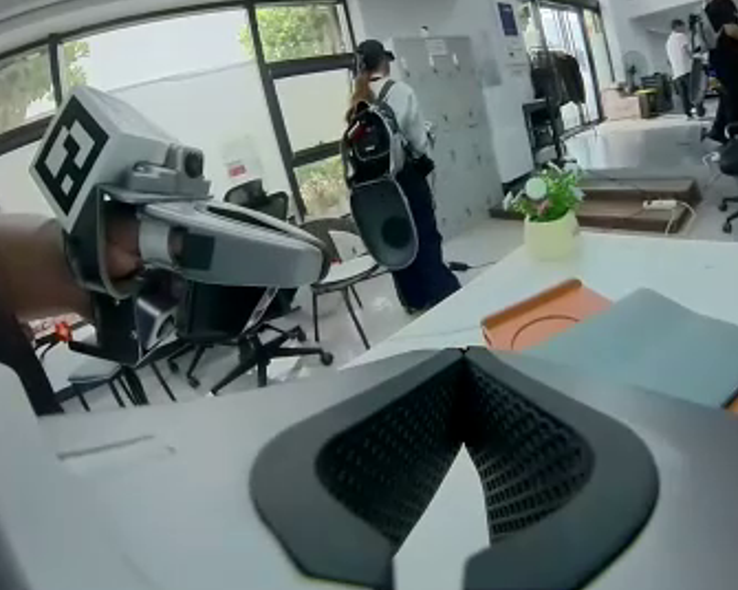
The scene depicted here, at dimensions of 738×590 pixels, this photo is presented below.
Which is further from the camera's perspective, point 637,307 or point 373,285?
point 373,285

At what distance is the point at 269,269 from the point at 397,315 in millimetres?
1962

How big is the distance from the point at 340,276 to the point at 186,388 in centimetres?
125.8

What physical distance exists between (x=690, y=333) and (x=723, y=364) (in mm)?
44

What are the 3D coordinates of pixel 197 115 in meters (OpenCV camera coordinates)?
(-1.514, -1.357, 2.511)

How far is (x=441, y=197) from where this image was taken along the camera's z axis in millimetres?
2774

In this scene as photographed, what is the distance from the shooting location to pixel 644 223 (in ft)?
5.509

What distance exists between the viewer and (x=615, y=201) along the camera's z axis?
6.644 feet

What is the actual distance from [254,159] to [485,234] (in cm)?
211.7

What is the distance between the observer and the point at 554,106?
10.164ft

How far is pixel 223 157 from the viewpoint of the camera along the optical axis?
269.7cm

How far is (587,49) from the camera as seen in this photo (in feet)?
11.749

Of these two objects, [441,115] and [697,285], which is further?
[441,115]

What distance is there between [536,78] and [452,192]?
2.198 m

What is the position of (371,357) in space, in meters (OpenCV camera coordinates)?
(0.002, 0.094, 0.529)

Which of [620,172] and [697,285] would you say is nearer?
[697,285]

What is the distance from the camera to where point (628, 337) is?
243 millimetres

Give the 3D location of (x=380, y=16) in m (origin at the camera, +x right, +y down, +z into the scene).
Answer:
(-0.058, -2.543, 2.449)

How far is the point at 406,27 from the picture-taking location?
256.5 centimetres

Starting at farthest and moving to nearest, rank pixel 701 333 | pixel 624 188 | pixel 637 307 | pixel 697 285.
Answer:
1. pixel 624 188
2. pixel 697 285
3. pixel 637 307
4. pixel 701 333

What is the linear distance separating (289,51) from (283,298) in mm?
2297

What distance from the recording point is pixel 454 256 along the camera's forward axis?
2.573 m

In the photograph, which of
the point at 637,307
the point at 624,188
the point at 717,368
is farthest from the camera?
the point at 624,188
